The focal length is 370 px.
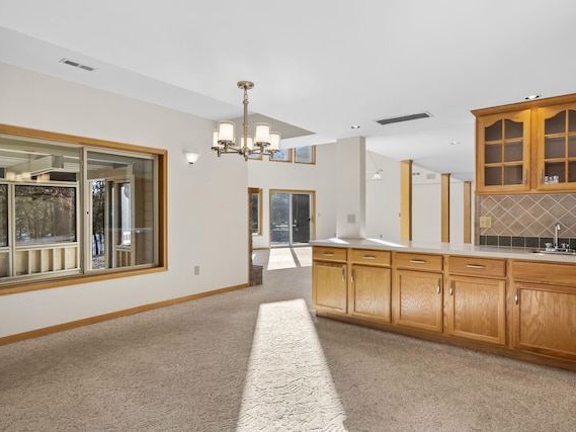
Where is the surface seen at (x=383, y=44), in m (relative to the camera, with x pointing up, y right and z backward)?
(1.11, 0.61, -2.35)

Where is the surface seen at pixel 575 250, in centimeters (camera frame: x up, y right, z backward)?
(-30, 251, -316)

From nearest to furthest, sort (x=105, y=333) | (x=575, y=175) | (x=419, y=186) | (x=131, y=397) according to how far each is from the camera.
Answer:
(x=131, y=397)
(x=575, y=175)
(x=105, y=333)
(x=419, y=186)

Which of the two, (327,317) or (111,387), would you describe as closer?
(111,387)

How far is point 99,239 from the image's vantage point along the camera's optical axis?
434 centimetres

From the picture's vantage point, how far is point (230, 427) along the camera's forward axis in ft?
6.89

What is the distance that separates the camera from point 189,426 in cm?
211

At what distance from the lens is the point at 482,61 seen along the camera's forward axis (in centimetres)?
256

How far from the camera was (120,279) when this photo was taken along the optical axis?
4.36m

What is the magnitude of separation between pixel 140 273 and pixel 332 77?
128 inches

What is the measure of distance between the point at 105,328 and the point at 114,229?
1216 mm

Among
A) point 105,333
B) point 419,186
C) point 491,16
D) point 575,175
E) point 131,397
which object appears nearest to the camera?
point 491,16

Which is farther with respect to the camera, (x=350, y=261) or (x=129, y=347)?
(x=350, y=261)

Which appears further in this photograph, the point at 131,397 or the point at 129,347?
the point at 129,347

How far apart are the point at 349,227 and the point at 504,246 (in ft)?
5.98

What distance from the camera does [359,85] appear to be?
307 centimetres

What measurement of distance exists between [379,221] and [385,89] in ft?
32.9

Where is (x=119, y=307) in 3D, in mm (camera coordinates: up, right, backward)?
(-1066, -1965, -4324)

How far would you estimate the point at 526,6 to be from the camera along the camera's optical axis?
1.90 meters

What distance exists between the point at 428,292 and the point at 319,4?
2653 millimetres

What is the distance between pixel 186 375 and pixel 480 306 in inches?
98.4

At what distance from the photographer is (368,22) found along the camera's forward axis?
2.11 m

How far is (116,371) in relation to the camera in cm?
283
